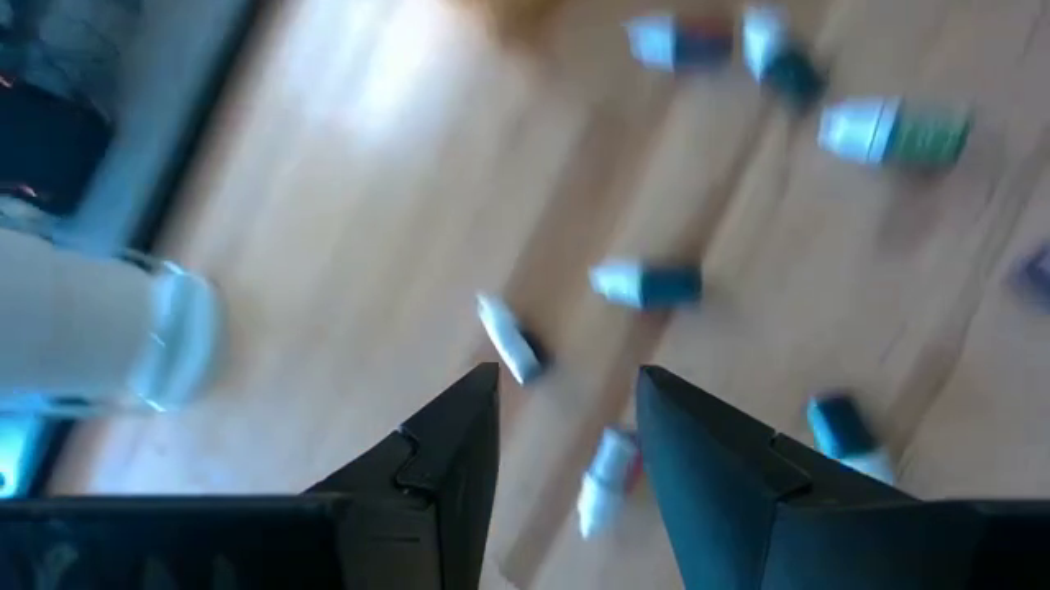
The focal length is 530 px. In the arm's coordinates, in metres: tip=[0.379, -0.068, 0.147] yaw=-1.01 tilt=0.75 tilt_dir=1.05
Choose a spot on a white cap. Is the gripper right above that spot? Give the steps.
White cap: at (858, 120)
Going straight down, the gripper lands at: (680, 428)
Error right in the picture ≈ 0.083 m
Error up in the picture ≈ 0.115 m
Picture right, in the arm's axes = (cos(yaw), sin(yaw)) = (cos(-1.01), sin(-1.01)) = (0.532, -0.847)
Picture up, in the arm's axes = (-sin(yaw), cos(yaw)) = (0.847, 0.532)
Move = error right × picture right + error up × picture up = 0.083 × (0.532, -0.847) + 0.115 × (0.847, 0.532) = (0.142, -0.009) m
Target = tip + move = (0.379, -0.068) + (0.142, -0.009) = (0.521, -0.077) m
Distance to move = √(0.142² + (-0.009)²) = 0.142 m
Lined up (within 0.02 m)? 0.142 ≥ 0.02, so no
